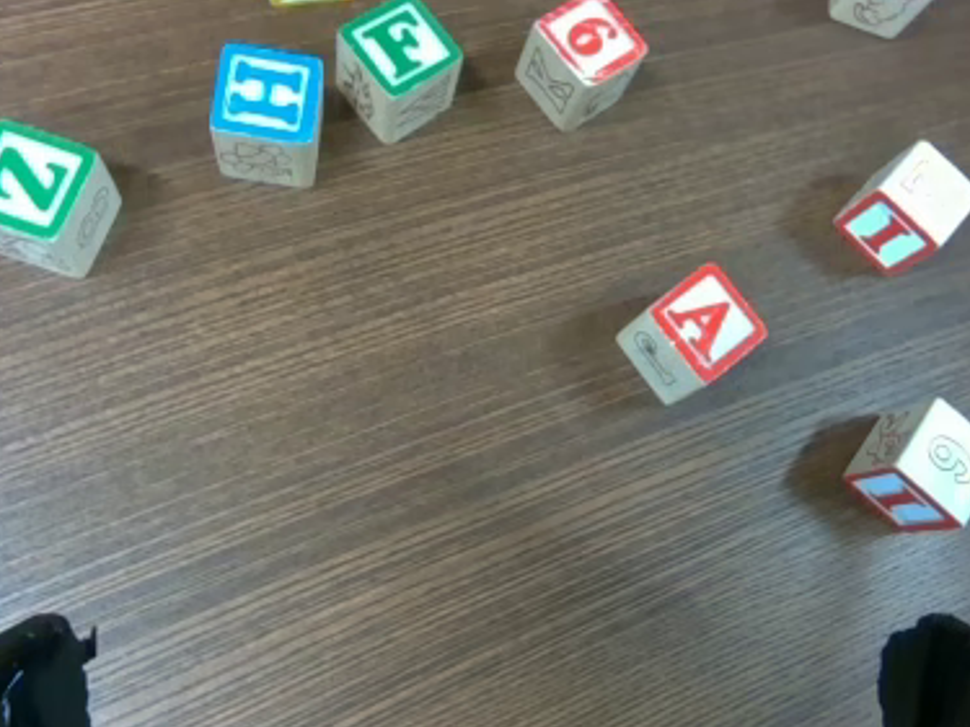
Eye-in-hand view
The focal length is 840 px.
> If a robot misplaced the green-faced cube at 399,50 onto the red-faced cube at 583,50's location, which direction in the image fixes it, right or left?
left
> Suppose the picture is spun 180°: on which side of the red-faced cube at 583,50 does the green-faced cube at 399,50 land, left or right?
right
